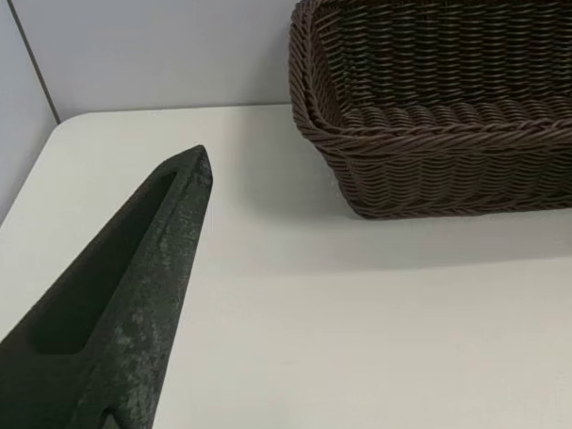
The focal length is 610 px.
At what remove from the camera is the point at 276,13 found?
0.51m

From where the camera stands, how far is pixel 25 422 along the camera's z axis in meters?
0.07

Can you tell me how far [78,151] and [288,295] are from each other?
0.25 meters

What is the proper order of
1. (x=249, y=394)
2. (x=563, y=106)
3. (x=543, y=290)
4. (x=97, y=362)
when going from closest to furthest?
(x=97, y=362)
(x=249, y=394)
(x=543, y=290)
(x=563, y=106)

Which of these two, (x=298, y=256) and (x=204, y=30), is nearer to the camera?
(x=298, y=256)

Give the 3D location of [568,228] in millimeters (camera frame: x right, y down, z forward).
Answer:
(205, 11, 415)

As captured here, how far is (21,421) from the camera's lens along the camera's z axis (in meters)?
0.07

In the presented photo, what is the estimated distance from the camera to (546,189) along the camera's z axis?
40.8 centimetres

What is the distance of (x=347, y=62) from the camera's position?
50.9 cm

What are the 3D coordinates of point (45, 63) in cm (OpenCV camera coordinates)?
(-20.1, -12.9, 55.1)

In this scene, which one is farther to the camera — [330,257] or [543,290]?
[330,257]

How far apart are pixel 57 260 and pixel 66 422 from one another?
401mm

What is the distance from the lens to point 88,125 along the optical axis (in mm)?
570

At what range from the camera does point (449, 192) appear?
1.340 feet

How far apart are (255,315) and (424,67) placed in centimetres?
26.2

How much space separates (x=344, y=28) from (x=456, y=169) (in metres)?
0.18

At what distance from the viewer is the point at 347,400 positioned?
0.34 m

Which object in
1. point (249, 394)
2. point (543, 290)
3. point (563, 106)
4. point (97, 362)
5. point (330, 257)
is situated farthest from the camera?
point (563, 106)

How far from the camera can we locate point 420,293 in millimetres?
389

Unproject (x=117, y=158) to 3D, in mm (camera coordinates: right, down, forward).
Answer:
(-136, -47, 530)

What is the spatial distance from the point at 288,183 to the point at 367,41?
0.14 meters

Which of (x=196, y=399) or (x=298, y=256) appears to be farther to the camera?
(x=298, y=256)

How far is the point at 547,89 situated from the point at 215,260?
1.077ft
